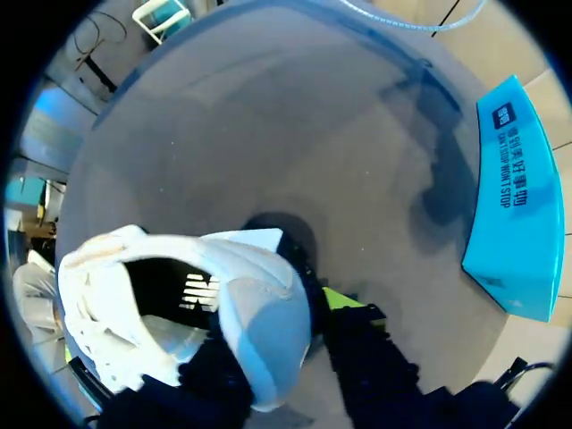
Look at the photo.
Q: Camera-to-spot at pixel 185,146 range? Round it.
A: 6 inches
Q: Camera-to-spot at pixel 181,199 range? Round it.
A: 6 inches
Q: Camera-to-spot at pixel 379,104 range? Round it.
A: 7 inches
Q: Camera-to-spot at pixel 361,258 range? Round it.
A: 6 inches
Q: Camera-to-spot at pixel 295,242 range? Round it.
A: 6 inches
